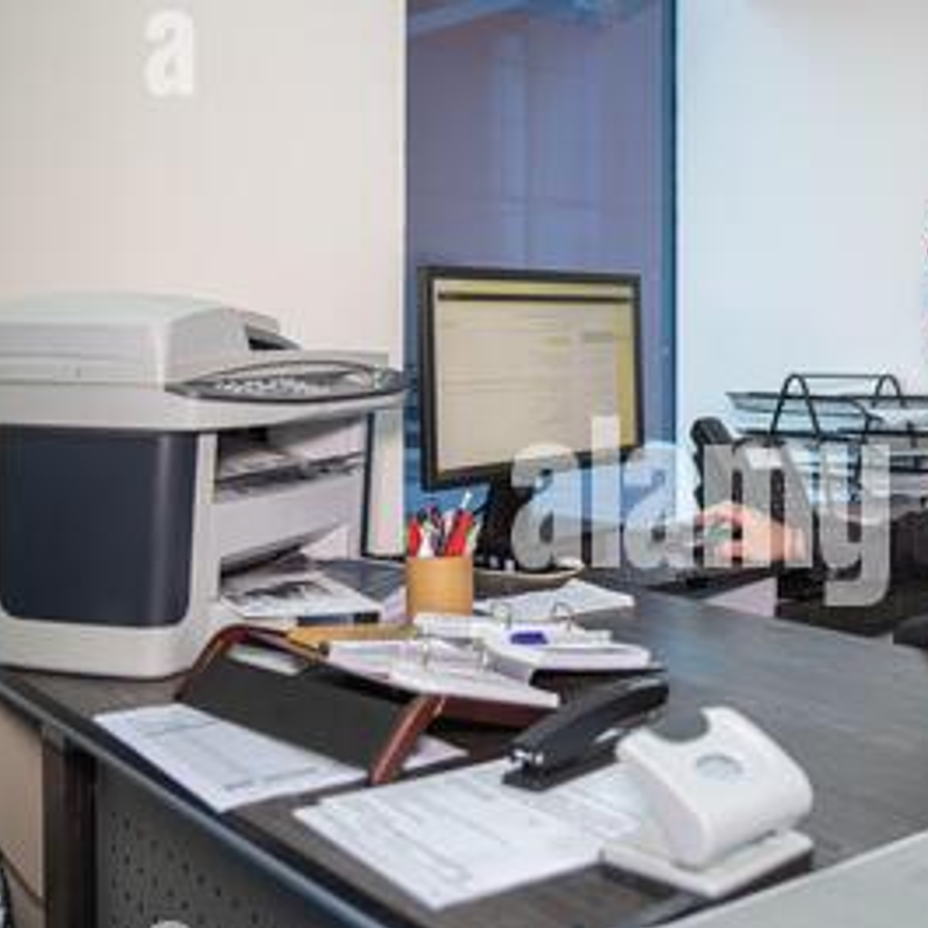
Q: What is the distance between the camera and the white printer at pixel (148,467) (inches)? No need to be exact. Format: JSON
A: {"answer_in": 81}
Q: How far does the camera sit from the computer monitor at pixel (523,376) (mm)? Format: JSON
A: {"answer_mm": 2802}
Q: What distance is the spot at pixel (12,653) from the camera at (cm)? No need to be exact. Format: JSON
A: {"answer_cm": 210}
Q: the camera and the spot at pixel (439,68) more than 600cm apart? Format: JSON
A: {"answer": false}
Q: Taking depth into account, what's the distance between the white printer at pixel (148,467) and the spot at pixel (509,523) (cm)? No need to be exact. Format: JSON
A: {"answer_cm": 84}
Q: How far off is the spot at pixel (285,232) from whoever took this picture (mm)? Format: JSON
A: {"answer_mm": 2658}
